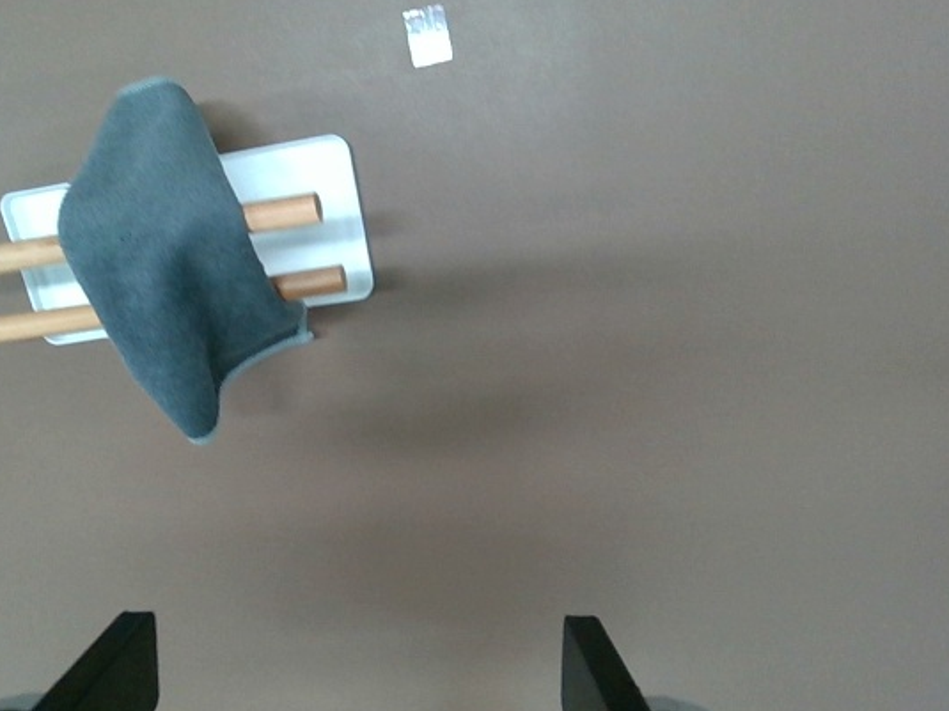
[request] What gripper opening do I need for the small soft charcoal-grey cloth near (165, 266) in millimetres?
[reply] The estimated width of the small soft charcoal-grey cloth near (165, 266) is 83 millimetres.
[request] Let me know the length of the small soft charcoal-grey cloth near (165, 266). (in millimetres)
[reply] In the real world, the longest dimension of the small soft charcoal-grey cloth near (165, 266) is about 152 millimetres.
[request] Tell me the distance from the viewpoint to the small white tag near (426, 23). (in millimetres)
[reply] The small white tag near (426, 23) lies at roughly 413 millimetres from the camera.
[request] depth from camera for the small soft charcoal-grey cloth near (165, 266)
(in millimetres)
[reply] From where the picture was taken, the small soft charcoal-grey cloth near (165, 266) is about 322 millimetres away.
